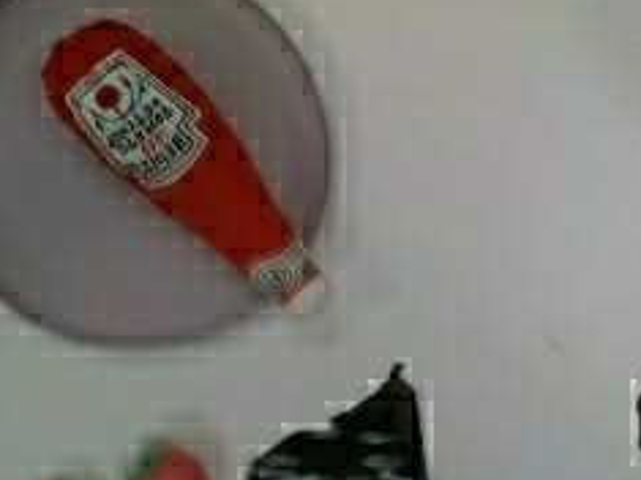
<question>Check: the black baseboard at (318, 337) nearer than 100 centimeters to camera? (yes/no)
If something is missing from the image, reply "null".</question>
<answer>null</answer>
<question>what depth is the ketchup at (175, 170) at
Answer in a sentence. If something is missing from the image, reply "null".</question>
<answer>Its depth is about 48.0 centimeters.</answer>
<question>Where in the image do you see the bare white table, and how far from the camera (in centimetres)? If something is missing from the image, reply "null".</question>
<answer>(544, 148), 52.4 centimeters</answer>
<question>The plate at (23, 241) — depth? Answer in a sentence. If something is missing from the image, reply "null".</question>
<answer>That's 53.3 centimeters.</answer>
<question>What's the distance between the point at (612, 50) and the point at (135, 315)? Tell me briefly.</question>
<answer>About 34.2 centimeters apart.</answer>
<question>Give the depth of the point at (484, 124) relative to the camera. Answer in a sentence.</question>
<answer>It's about 52.6 centimeters away.</answer>
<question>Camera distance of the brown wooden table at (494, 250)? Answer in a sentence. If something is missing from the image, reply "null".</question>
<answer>null</answer>
